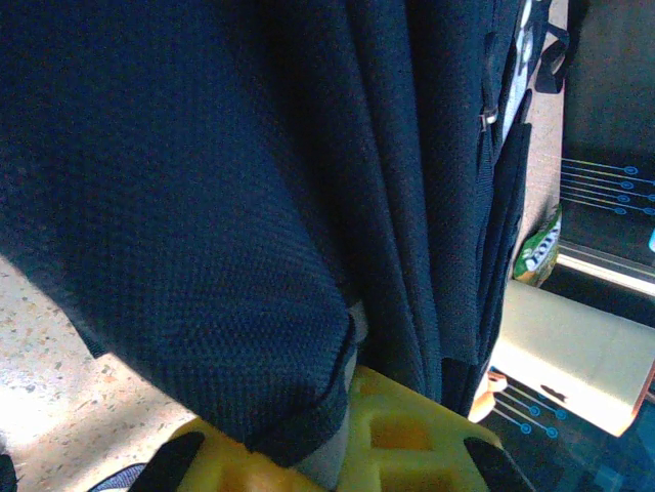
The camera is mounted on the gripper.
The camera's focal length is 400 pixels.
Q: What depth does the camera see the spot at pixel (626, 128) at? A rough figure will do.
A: 536 mm
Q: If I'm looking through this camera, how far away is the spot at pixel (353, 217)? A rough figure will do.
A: 87 mm
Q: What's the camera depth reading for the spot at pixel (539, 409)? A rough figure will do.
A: 751 mm
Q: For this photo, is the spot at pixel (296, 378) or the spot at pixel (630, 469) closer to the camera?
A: the spot at pixel (296, 378)
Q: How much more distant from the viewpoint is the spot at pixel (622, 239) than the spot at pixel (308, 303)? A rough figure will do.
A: 665 mm
